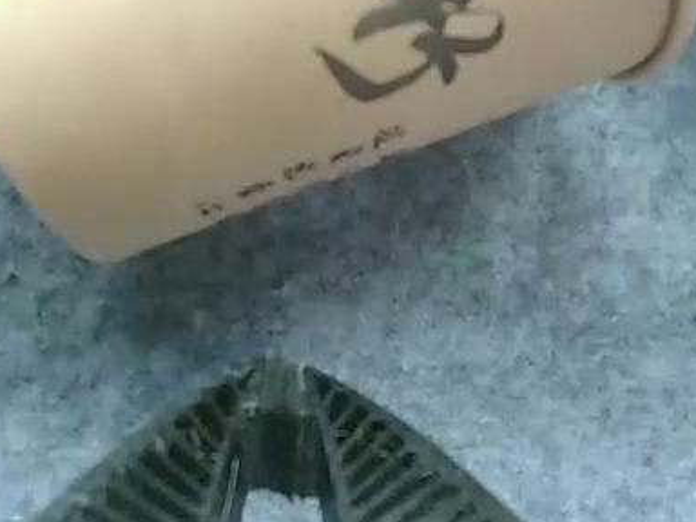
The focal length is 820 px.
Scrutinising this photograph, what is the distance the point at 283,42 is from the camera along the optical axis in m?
0.091

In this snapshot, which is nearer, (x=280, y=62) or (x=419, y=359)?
(x=280, y=62)

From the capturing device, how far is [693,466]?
6.06 inches

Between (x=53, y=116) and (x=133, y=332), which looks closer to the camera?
(x=53, y=116)

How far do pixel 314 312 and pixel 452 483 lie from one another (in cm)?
5.4

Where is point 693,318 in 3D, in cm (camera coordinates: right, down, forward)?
(6.4, 1.0, 15.6)

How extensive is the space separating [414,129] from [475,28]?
16 millimetres

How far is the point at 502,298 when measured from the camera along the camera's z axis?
0.502 ft

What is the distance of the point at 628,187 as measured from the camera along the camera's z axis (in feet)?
0.519

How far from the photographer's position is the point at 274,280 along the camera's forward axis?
149 millimetres

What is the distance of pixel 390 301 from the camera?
0.495 feet

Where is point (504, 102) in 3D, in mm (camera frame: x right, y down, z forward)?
(20, -20, 105)

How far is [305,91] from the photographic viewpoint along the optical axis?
95 mm

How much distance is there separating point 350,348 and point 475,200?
0.037 metres

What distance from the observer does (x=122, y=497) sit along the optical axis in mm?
96

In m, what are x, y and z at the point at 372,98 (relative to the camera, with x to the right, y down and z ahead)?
(0.003, -0.019, 0.097)

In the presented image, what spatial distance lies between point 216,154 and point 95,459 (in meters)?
0.070

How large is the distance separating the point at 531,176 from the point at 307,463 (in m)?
0.072

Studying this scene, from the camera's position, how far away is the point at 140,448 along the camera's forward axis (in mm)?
105

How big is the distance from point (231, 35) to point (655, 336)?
4.03 inches

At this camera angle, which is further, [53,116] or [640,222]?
[640,222]
